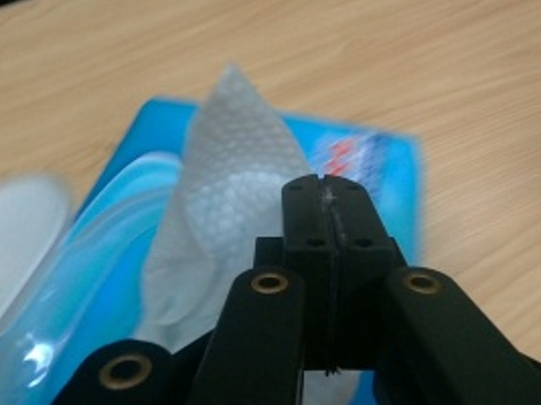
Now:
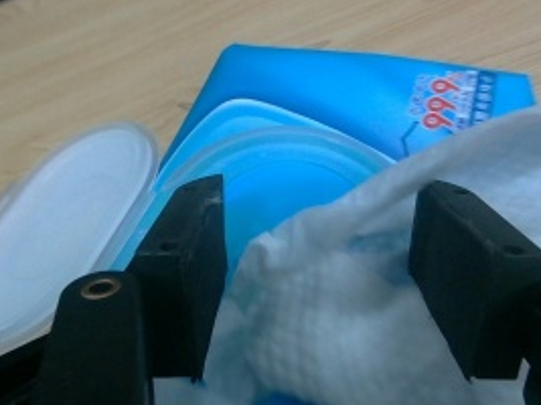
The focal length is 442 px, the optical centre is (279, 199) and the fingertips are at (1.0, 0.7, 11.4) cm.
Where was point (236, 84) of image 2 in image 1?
[153, 137]
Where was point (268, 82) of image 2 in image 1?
[182, 138]
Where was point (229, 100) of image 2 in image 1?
[146, 154]
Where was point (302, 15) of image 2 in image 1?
[231, 61]
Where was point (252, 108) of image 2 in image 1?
[165, 164]
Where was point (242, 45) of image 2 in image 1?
[162, 99]
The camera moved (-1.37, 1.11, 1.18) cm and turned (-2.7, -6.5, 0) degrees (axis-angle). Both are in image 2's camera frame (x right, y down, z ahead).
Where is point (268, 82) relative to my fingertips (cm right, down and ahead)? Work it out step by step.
In image 1: (182, 138)
Lens distortion: small
Without the rotation = (182, 138) rotated by (2.7, 6.5, 0) degrees = (233, 118)
Disparity in y = 118 - 82 = 36 px
Pixels from centre = 118 - 199 = -81 px
Depth = (focal length · move down - pixels from centre · move ahead) / disparity = (442 · 1.11 - (-81) · 1.18) / 36 = (490.62 - (-95.58)) / 36 = 586.2 / 36 = 16.3 cm
Right of the camera = (x - centre x) · depth / focal length = (268 - 279) · 16.3 / 442 = -0.4 cm
Down from the camera = (y - centre y) · depth / focal length = (82 - 199) · 16.3 / 442 = -4.3 cm
From the fingertips = (right, down, depth) - fingertips = (-0.4, -4.3, 16.3) - (1.0, 0.7, 11.4) = (-1.4, -5.0, 4.9) cm
Is that point where the fingertips would close? no
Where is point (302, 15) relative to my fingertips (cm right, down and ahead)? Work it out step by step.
In image 1: (231, 61)
Lens distortion: small
Without the rotation = (231, 61) rotated by (2.7, 6.5, 0) degrees = (281, 39)
Disparity in y = 39 - 15 = 24 px
Pixels from centre = 39 - 199 = -160 px
Depth = (focal length · move down - pixels from centre · move ahead) / disparity = (442 · 1.11 - (-160) · 1.18) / 24 = (490.62 - (-188.8)) / 24 = 679.42 / 24 = 28.3 cm
Right of the camera = (x - centre x) · depth / focal length = (302 - 279) · 28.3 / 442 = 1.5 cm
Down from the camera = (y - centre y) · depth / focal length = (15 - 199) · 28.3 / 442 = -11.8 cm
From the fingertips = (right, down, depth) - fingertips = (1.5, -11.8, 28.3) - (1.0, 0.7, 11.4) = (0.5, -12.5, 16.9) cm
Is that point where the fingertips would close? no
